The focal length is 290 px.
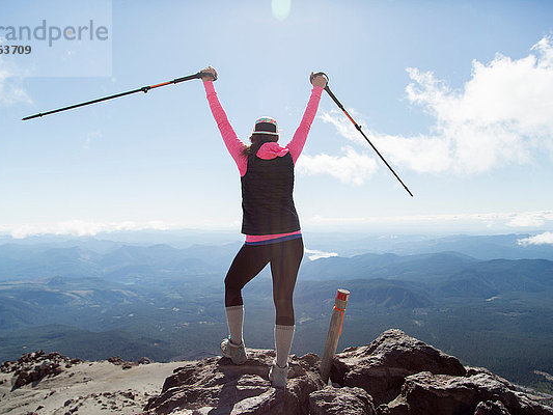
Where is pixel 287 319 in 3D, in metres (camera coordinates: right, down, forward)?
(0.17, 1.74, 4.55)

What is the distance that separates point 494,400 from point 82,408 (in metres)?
12.6

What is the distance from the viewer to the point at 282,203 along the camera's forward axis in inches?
178

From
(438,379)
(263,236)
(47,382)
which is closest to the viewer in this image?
(263,236)

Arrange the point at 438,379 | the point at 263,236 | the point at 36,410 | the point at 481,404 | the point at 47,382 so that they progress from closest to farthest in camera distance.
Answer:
1. the point at 263,236
2. the point at 481,404
3. the point at 438,379
4. the point at 36,410
5. the point at 47,382

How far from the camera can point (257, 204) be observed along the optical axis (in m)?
4.45

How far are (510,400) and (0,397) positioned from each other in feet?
61.7

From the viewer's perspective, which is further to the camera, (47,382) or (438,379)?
(47,382)

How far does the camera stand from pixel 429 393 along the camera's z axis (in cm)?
582

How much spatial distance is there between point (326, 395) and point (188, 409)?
2.35 m

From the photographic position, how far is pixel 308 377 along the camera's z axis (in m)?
6.03

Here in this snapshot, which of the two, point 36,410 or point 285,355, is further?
point 36,410

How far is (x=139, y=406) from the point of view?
10380 millimetres

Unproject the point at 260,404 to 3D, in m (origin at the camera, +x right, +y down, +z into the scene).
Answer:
(-0.24, 2.94, 4.33)

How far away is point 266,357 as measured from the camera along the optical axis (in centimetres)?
683

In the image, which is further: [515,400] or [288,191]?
[515,400]

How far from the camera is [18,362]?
16033 millimetres

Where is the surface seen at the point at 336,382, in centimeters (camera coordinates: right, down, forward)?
(147, 430, 719)

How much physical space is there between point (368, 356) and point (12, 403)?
46.5 ft

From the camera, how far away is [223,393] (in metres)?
5.09

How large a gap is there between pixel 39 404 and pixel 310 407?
12.3 m

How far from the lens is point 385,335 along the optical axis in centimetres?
877

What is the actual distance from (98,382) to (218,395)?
1205 centimetres
